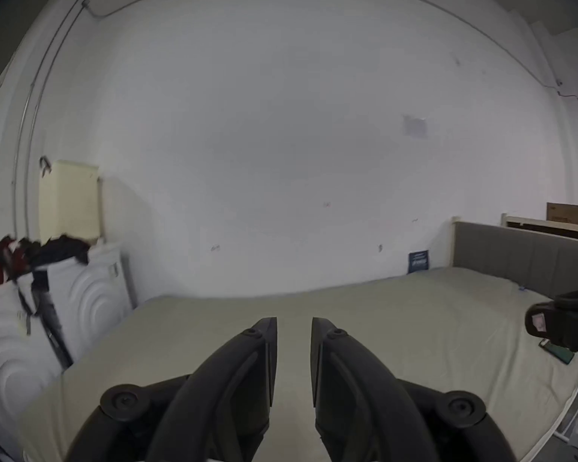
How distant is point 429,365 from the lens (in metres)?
0.441

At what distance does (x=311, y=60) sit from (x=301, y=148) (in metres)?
0.635

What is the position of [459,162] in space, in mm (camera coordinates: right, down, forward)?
(1303, -529, 1227)

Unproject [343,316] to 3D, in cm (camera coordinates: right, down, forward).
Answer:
(22.3, 35.6, 81.6)

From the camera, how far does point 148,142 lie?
1061 mm

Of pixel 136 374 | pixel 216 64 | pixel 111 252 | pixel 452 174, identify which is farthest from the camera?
pixel 452 174

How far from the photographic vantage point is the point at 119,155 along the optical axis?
3.443 feet

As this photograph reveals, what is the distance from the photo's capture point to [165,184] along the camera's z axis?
1102mm

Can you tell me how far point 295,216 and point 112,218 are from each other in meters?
1.198

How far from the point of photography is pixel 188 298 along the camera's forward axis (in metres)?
1.073

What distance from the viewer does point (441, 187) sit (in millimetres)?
1235

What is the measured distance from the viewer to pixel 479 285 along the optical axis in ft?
2.613

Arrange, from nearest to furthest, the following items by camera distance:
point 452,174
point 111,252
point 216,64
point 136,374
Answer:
1. point 136,374
2. point 111,252
3. point 216,64
4. point 452,174

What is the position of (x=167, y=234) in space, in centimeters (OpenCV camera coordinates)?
(-72.1, 2.2, 113.3)

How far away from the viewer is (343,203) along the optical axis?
1.191m

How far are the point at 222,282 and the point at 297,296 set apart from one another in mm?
444

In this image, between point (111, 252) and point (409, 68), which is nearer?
point (111, 252)

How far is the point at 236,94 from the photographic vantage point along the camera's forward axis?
1.071m

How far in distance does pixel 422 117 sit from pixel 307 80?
0.842 m

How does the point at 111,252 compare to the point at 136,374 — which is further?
the point at 111,252

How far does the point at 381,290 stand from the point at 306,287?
43.2 cm

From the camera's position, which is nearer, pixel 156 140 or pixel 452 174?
pixel 156 140

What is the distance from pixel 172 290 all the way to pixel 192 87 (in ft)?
4.152
